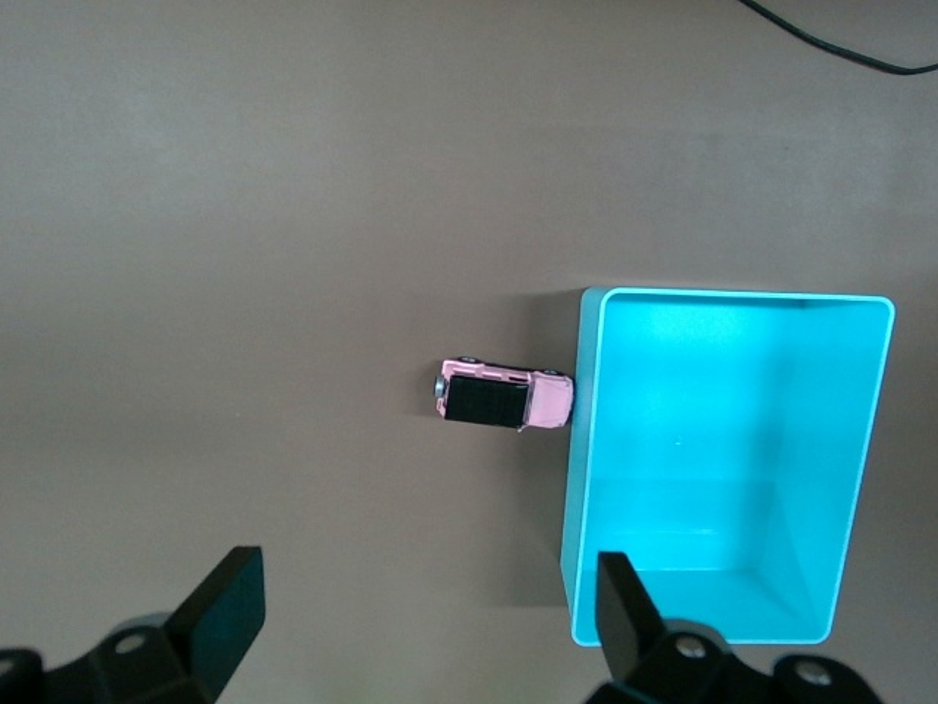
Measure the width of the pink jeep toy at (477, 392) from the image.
5.2 cm

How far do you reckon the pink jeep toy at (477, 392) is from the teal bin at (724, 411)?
26.0 cm

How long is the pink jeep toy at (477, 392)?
12.8 cm

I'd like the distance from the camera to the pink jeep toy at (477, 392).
50.8 cm

